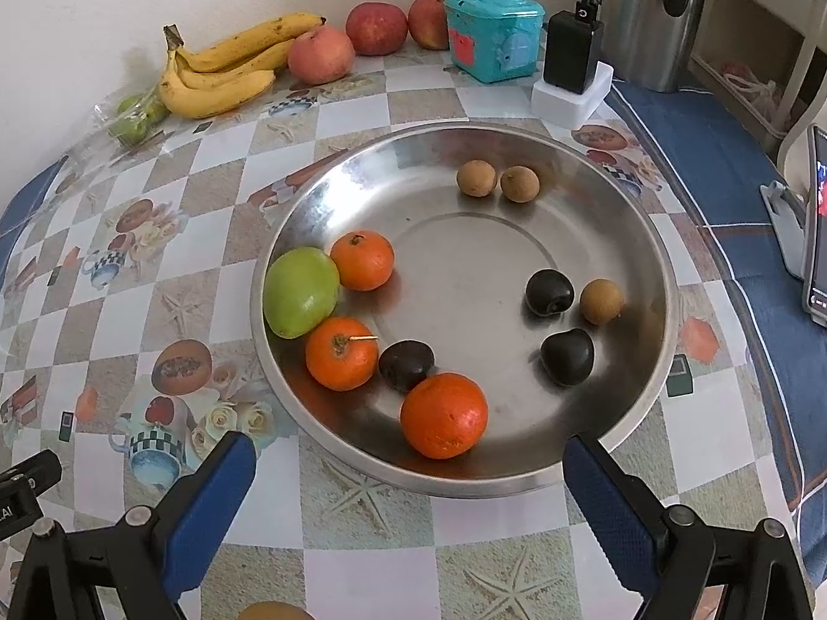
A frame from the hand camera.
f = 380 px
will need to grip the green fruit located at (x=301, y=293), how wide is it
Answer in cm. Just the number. 4
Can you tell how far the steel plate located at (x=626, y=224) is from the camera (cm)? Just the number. 20
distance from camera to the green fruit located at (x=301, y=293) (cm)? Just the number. 18
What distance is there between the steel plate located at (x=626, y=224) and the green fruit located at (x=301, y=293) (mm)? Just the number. 190
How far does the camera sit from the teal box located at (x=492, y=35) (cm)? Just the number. 26
